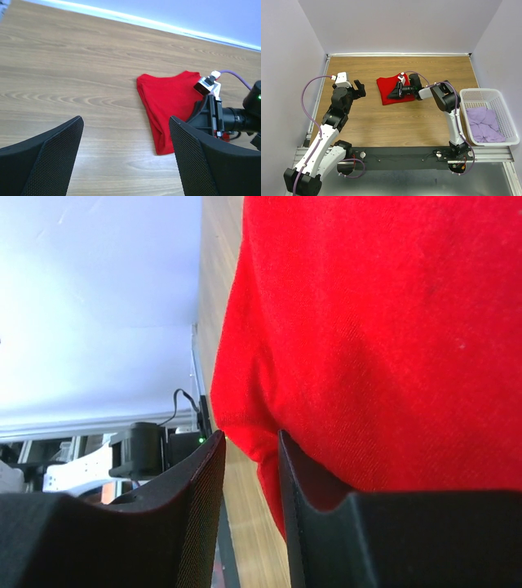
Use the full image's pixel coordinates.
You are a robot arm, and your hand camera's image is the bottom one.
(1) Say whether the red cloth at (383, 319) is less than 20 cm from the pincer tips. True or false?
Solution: True
